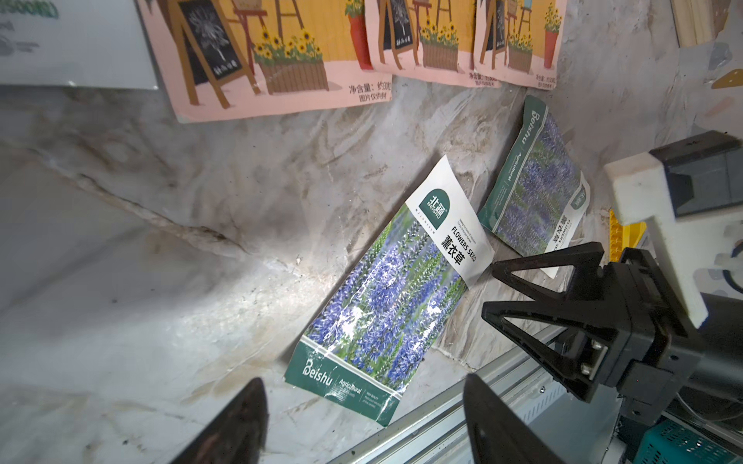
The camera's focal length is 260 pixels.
> Tell me whether the jaws would still fall short of the flower seed packet at pixel (360,352) once pushed 20 cm along their axis.
no
